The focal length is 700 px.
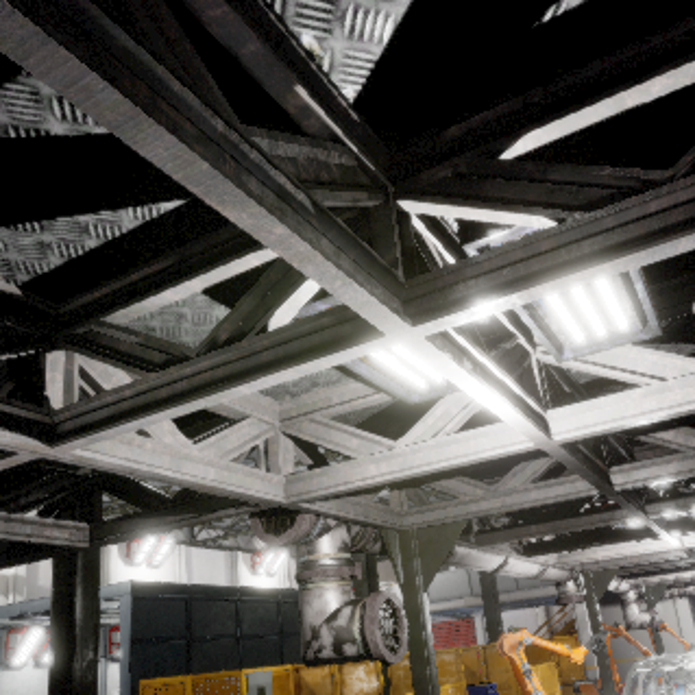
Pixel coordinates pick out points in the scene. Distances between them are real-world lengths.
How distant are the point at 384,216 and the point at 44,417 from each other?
201 cm

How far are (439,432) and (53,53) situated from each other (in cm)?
360

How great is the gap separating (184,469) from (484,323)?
6.92 ft

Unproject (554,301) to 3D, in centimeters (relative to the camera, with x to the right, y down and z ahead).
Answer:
(104, -21, 352)

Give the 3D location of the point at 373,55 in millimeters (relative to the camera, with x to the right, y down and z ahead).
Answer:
(93, -978, 2530)

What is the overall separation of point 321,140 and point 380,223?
0.47 meters

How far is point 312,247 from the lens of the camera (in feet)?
6.83

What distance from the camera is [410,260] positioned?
2855 mm

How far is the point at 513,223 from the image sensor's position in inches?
104

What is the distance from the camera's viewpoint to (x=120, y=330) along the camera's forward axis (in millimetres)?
3476

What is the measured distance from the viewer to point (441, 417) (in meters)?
4.69

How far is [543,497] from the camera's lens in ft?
20.1

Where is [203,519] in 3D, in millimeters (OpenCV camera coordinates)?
(-1122, 1363, 5354)

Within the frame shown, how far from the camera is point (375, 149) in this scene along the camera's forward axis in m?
2.88

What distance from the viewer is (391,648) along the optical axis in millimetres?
5395

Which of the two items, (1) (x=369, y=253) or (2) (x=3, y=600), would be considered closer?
(1) (x=369, y=253)

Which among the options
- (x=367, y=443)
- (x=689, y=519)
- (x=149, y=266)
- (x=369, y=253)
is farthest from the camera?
(x=689, y=519)

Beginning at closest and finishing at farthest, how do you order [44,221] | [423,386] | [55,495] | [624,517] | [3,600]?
[44,221]
[423,386]
[55,495]
[624,517]
[3,600]

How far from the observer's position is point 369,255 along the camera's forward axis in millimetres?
2459

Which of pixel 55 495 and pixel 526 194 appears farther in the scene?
pixel 55 495

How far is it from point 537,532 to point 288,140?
22.5ft

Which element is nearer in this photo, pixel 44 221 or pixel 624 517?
pixel 44 221

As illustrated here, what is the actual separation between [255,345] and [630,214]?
154cm
